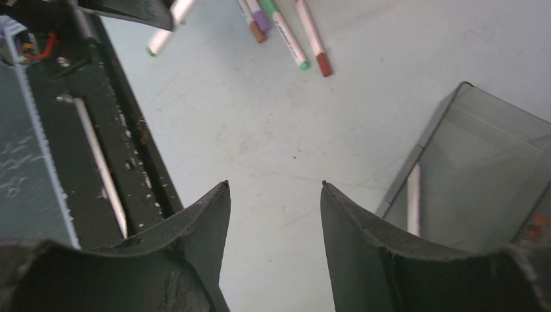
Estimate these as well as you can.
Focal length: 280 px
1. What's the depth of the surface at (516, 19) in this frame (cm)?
35.3cm or so.
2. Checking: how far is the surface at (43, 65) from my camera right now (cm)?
The depth is 42.6cm.
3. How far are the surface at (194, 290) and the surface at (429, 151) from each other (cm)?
roughly 33.1cm
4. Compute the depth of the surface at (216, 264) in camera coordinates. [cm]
Close to 11.7cm.
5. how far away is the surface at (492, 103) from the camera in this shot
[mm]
Close to 337mm.
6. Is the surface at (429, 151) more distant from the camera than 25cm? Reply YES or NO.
YES
